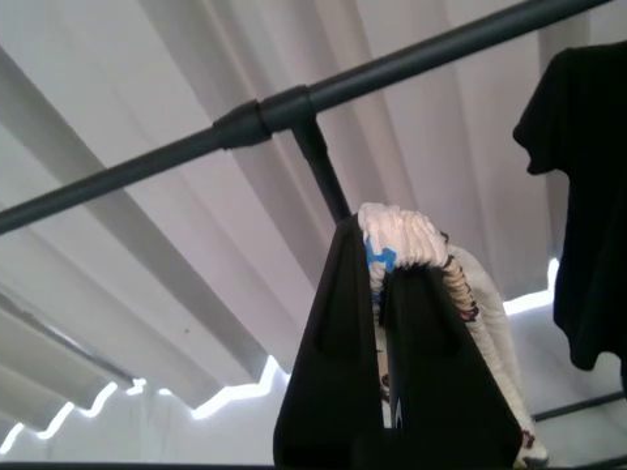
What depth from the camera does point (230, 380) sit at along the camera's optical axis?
4.664 feet

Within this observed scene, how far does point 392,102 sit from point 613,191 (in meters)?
0.44

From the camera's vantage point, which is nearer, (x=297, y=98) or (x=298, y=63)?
(x=297, y=98)

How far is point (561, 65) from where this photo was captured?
50.5 cm

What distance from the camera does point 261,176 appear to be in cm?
93.4

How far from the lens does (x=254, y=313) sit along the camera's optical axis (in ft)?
4.06

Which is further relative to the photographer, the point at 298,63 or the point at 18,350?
the point at 18,350

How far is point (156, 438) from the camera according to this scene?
1.44 metres

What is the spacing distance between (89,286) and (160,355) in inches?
13.64

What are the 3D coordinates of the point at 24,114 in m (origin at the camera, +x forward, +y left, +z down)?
(0.767, 0.509, -0.213)

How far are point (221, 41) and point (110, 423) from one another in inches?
54.91

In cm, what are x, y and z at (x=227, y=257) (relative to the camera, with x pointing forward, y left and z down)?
(107.1, 21.2, 5.6)

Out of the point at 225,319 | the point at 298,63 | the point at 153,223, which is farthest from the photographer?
the point at 225,319

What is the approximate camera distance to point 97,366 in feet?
5.00

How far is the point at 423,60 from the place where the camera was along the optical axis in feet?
1.08

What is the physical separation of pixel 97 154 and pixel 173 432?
1.02 meters

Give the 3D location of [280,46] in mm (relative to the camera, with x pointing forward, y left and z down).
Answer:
(749, 58, -333)

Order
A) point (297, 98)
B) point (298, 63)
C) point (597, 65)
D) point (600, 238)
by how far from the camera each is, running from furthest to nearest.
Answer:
point (298, 63), point (600, 238), point (597, 65), point (297, 98)

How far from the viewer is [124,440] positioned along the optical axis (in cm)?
147.2

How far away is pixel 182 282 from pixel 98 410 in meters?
0.82

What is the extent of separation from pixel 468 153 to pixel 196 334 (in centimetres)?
89.4

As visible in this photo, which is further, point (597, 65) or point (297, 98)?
point (597, 65)

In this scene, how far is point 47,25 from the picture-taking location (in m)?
0.65
